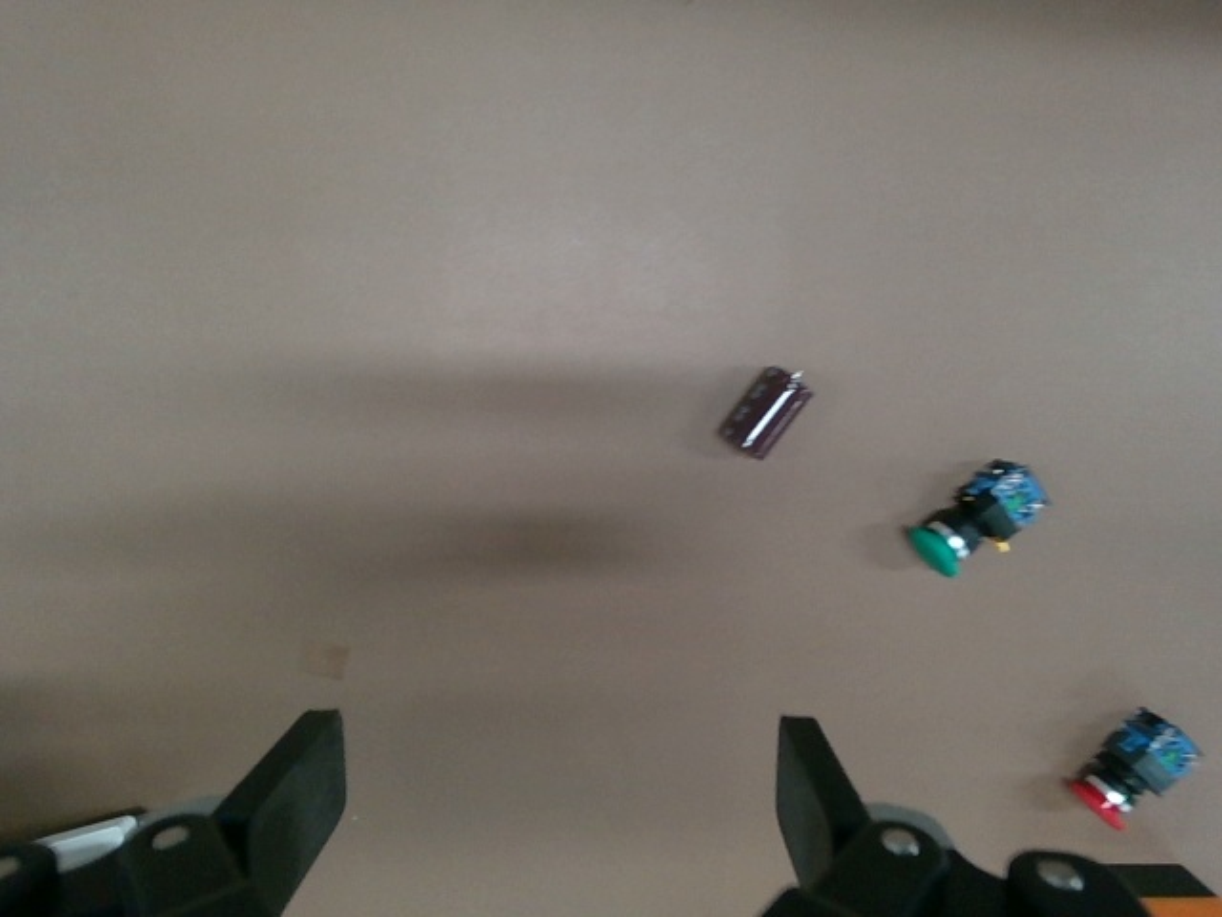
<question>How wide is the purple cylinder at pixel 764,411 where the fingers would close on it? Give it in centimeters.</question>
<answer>3.3 centimeters</answer>
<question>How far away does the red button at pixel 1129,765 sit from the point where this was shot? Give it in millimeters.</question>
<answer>498 millimeters</answer>
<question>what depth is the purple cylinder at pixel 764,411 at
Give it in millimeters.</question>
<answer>433 millimeters</answer>
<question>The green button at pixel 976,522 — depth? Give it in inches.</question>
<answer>17.9 inches</answer>
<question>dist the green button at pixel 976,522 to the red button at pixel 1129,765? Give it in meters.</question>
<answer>0.215 meters</answer>
